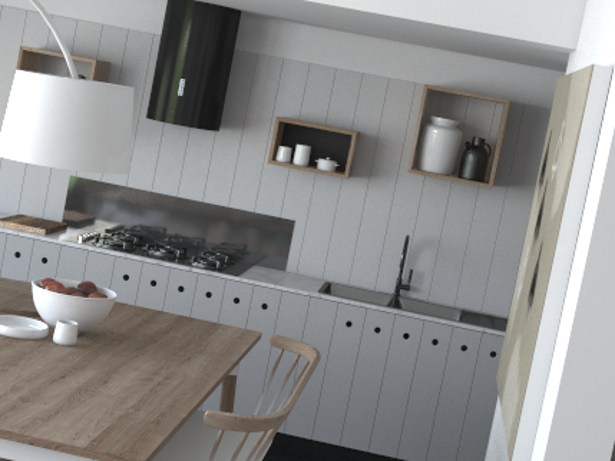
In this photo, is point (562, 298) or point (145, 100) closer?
point (562, 298)

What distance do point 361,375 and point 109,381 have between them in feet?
9.09

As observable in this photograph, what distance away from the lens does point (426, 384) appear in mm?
6650

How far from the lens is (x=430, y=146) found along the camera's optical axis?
6.85 meters

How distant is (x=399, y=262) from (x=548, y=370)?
3416mm

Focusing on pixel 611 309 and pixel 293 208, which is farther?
pixel 293 208

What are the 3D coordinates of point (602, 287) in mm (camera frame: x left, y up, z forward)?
(-799, -153, 3440)

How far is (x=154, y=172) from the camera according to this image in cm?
730

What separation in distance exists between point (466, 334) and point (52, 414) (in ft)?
11.1

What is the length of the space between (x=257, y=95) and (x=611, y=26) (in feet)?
11.3

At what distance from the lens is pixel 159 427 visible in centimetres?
368

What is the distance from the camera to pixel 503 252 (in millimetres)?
7109

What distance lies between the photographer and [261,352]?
674 cm

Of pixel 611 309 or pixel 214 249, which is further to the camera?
pixel 214 249

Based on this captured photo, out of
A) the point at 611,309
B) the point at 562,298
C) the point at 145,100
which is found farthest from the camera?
the point at 145,100

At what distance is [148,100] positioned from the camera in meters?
7.27

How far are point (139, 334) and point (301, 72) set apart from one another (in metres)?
2.70

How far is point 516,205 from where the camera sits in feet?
23.2

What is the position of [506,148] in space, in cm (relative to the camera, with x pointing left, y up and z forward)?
(-111, 46, 706)

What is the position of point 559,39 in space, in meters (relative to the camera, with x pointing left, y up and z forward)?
(-1.02, 0.78, 5.12)

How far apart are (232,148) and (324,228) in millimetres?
699

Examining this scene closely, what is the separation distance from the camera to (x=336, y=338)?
6.69m

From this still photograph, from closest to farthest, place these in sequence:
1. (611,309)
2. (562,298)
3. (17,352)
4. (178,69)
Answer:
(611,309) → (562,298) → (17,352) → (178,69)
